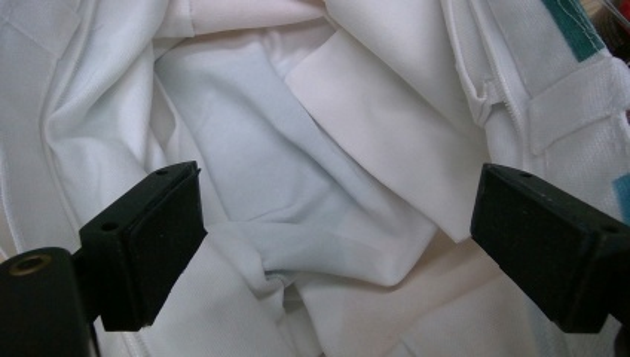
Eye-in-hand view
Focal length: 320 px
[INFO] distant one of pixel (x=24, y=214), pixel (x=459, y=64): pixel (x=459, y=64)
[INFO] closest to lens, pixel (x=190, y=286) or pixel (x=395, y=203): pixel (x=190, y=286)
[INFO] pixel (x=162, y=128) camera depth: 19.6 cm
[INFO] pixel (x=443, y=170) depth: 17.6 cm
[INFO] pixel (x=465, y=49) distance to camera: 15.2 cm
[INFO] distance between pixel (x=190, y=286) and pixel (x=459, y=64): 15.5 cm
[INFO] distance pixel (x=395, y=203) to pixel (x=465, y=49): 8.6 cm
